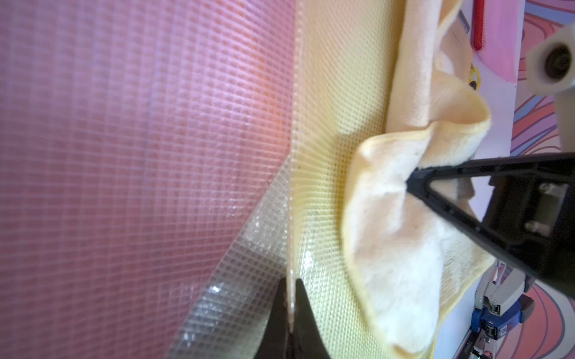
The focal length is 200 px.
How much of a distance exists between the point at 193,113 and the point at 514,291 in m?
0.542

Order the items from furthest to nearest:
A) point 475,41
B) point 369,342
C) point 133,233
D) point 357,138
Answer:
point 475,41, point 369,342, point 357,138, point 133,233

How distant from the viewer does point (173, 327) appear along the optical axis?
0.070 m

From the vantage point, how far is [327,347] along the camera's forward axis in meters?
0.114

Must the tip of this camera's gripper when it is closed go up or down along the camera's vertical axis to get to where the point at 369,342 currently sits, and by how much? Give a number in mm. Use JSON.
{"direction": "down", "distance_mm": 51}

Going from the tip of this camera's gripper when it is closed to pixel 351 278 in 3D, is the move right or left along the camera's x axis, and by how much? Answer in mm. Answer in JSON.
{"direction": "right", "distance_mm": 36}

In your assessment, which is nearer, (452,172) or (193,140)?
(193,140)

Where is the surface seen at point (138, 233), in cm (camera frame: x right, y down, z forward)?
(-4.5, 1.6, 6.1)

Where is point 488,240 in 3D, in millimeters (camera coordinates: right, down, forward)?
(119, 36, 119)

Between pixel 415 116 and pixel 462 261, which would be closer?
pixel 415 116

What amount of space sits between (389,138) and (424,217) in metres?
0.059

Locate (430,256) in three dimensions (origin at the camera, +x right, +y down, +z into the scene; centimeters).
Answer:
(8.9, 4.7, 12.5)

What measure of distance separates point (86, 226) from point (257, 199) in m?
0.051

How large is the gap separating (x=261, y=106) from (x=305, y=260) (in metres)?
0.071

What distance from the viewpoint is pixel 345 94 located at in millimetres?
98

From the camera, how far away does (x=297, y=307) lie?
0.243ft

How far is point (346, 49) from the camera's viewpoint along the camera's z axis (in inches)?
3.73

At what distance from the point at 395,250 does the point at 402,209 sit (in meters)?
0.024

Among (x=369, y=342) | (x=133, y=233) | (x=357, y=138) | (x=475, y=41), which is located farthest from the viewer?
(x=475, y=41)

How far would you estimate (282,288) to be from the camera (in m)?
0.085

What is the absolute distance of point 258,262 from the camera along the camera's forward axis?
0.283ft

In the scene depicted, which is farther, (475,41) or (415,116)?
(475,41)

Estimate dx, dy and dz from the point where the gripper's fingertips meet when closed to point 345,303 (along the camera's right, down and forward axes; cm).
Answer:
(3.3, 1.8, 2.1)

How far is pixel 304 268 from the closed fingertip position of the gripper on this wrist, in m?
0.012

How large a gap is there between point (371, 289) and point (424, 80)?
0.366 ft

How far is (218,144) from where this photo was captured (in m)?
0.068

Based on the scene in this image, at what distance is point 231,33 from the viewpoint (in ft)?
0.213
